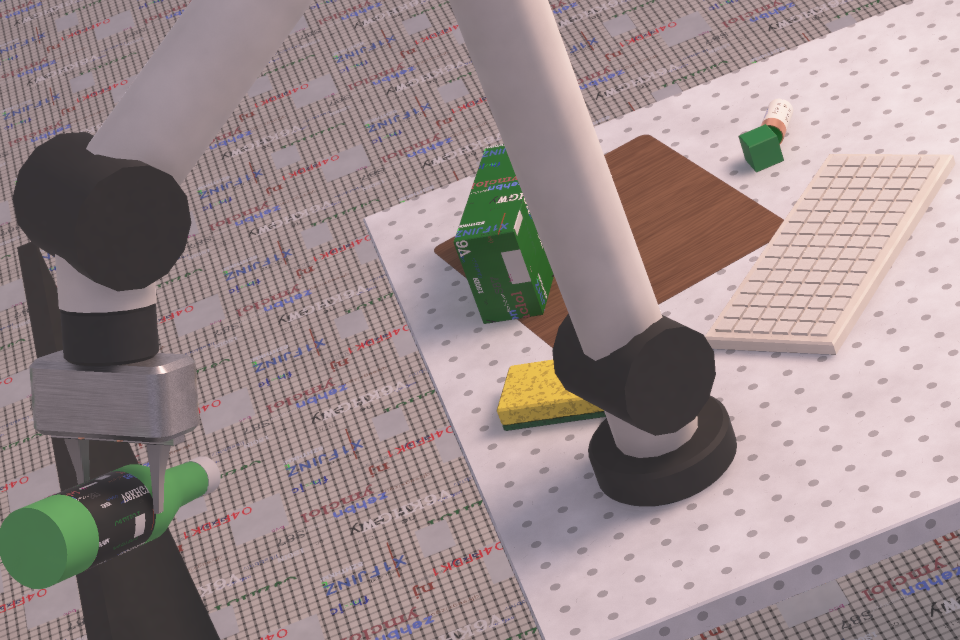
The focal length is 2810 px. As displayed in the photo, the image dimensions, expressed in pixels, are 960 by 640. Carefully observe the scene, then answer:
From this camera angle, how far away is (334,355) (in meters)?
4.45

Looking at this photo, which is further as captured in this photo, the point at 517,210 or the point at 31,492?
the point at 31,492

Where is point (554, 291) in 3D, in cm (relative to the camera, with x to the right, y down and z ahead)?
(7.1, -2.7, 269.2)

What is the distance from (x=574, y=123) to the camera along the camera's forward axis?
2.19 m

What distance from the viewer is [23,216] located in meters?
2.07

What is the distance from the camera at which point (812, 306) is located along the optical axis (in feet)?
8.21

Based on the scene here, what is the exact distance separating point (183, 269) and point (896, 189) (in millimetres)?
2385

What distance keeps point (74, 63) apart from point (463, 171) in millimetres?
1219

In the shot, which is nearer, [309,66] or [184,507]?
[184,507]

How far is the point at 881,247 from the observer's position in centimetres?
255.0

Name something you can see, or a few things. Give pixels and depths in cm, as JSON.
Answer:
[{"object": "keyboard", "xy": [830, 254], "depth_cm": 256.5}, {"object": "box", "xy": [502, 244], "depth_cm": 262.4}]

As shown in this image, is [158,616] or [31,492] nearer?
[158,616]

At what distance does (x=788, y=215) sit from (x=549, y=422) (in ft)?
1.09

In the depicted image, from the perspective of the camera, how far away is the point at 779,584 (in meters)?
2.24

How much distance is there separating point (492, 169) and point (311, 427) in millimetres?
1620

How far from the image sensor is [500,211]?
2.65 m

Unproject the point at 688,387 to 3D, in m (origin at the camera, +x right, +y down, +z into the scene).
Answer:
(0.173, 0.056, 2.322)

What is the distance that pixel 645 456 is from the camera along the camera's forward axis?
235.9cm
